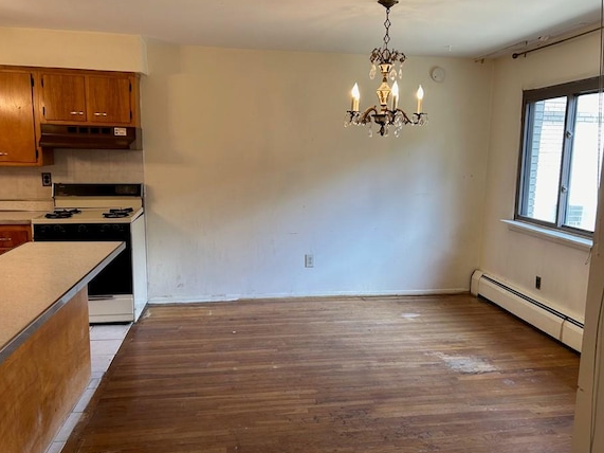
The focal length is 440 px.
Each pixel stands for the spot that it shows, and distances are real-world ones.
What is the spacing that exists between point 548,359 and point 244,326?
7.80ft

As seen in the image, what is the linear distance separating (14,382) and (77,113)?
2627mm

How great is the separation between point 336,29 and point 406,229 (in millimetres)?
2141

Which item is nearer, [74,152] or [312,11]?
[312,11]

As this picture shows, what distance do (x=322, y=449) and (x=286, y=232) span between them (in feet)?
8.12

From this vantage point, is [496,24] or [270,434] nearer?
[270,434]

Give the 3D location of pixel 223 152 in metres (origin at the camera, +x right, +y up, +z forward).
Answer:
(-0.75, 0.71, 4.26)

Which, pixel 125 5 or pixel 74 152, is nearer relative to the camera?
pixel 125 5

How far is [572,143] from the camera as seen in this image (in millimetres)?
3491

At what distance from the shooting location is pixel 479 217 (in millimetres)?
4728

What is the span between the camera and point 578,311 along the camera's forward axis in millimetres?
3415

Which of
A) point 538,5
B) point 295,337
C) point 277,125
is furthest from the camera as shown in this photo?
point 277,125

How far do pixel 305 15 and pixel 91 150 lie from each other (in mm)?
2327

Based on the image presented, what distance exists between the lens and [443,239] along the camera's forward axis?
185 inches

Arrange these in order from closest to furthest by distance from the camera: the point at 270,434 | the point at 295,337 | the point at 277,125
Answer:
1. the point at 270,434
2. the point at 295,337
3. the point at 277,125

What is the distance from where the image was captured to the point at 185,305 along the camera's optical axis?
4333 millimetres

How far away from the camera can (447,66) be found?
14.5 ft

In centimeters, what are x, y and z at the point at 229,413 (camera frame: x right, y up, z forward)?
(-42, -107, 254)

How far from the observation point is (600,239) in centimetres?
121

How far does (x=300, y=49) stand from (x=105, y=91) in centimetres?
177

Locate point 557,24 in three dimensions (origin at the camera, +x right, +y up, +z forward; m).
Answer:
(1.86, 1.46, 3.18)

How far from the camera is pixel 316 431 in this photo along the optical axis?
239cm

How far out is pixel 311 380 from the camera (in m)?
2.92
